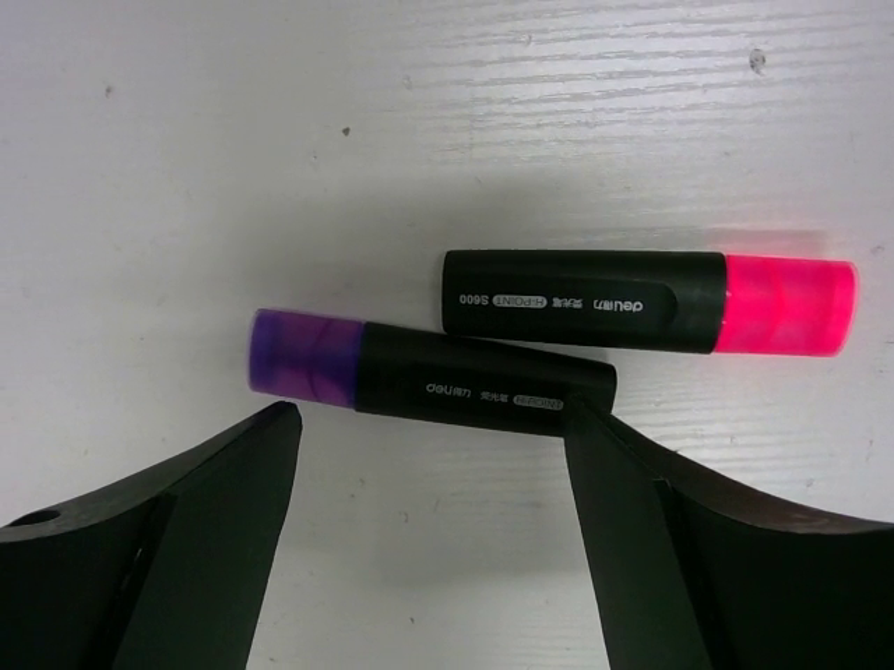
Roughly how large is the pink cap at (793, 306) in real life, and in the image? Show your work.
Real size ≈ 3.2 cm
Endpoints: (725, 303), (853, 310)
Size in pixels = √((853 - 725)² + (310 - 303)²) = 128 px
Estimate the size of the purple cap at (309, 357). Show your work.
Real size ≈ 3.2 cm
Endpoints: (251, 349), (357, 365)
Size in pixels = √((357 - 251)² + (365 - 349)²) = 107 px
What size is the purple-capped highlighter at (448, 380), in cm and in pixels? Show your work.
Real size ≈ 10.4 cm
Endpoints: (251, 348), (610, 407)
Size in pixels = √((610 - 251)² + (407 - 348)²) = 364 px
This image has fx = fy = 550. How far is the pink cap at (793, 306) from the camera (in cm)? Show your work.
Distance from the camera = focal length · real size / size in pixels = 550 · 3.2 / 128 = 13.8 cm
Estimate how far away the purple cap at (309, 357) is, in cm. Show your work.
Distance from the camera = focal length · real size / size in pixels = 550 · 3.2 / 107 = 16.4 cm
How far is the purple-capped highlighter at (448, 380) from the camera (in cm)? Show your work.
Distance from the camera = focal length · real size / size in pixels = 550 · 10.4 / 364 = 15.7 cm
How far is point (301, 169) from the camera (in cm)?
15.5
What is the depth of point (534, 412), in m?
0.157
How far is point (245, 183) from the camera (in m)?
0.158
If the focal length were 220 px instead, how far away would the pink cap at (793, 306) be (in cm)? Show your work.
Distance from the camera = focal length · real size / size in pixels = 220 · 3.2 / 128 = 5.5 cm
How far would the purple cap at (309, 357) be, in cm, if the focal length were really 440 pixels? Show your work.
Distance from the camera = focal length · real size / size in pixels = 440 · 3.2 / 107 = 13.2 cm
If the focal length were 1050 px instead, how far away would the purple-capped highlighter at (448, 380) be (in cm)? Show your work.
Distance from the camera = focal length · real size / size in pixels = 1050 · 10.4 / 364 = 30.0 cm
